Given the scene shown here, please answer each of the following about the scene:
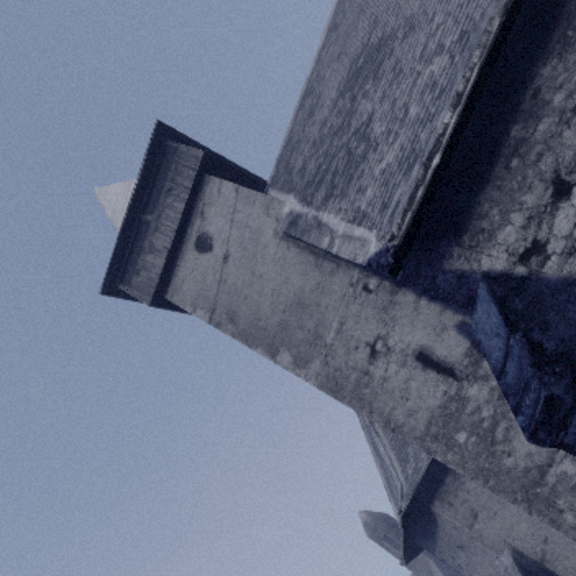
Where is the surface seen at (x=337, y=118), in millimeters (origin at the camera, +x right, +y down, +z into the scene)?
(876, -3042, 10418)

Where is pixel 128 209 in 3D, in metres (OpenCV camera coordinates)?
(-3.93, -1.85, 13.08)

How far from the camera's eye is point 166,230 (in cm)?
1269

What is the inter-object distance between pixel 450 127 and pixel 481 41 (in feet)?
2.83

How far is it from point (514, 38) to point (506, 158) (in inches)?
52.6

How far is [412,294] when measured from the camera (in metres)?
9.19

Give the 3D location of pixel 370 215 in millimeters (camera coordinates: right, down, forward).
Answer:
(1126, -951, 7679)

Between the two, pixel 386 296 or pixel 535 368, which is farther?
pixel 386 296

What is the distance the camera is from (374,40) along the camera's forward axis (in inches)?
393

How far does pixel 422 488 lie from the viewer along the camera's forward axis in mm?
12513

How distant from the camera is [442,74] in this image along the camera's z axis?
7237 millimetres

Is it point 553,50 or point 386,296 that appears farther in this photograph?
point 386,296

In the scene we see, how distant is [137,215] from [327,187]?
5792mm

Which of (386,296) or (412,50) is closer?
(412,50)

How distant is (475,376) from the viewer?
8366mm

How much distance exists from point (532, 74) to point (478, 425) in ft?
15.9

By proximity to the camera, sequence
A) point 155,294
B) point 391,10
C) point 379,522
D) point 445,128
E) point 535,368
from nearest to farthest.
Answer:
point 535,368 < point 445,128 < point 391,10 < point 155,294 < point 379,522

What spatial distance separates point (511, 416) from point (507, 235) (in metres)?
3.24

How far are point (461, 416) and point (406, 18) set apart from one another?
6269 mm

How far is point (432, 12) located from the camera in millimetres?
8194

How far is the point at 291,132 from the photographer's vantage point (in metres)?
13.2

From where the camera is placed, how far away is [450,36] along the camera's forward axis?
7406 mm

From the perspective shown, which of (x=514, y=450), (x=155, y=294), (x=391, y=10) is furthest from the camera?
(x=155, y=294)
